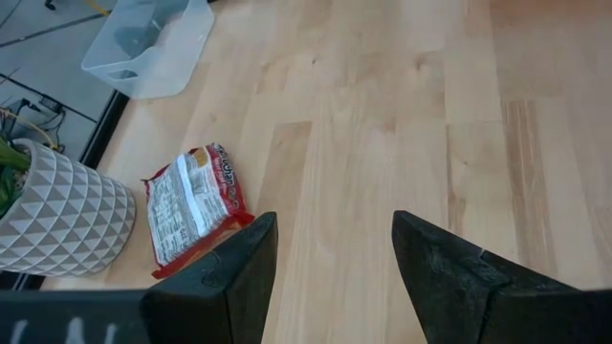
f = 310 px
How far is the spot at <27, 146> away from the spot at <443, 36>?
(a) 88.7 cm (b) 46.0 cm
(b)
How far is the spot at <335, 289> away from the spot at <439, 300>?
(a) 20.2 cm (b) 8.9 cm (c) 13.4 cm
(a)
How far is the spot at <19, 30> away from the spot at <181, 78>?
(a) 1185.2 cm (b) 469.0 cm (c) 745.6 cm (d) 1884.2 cm
(b)
is the spot at <462, 30> behind the spot at <181, 78> depth-wise
(a) Yes (b) No
(b)
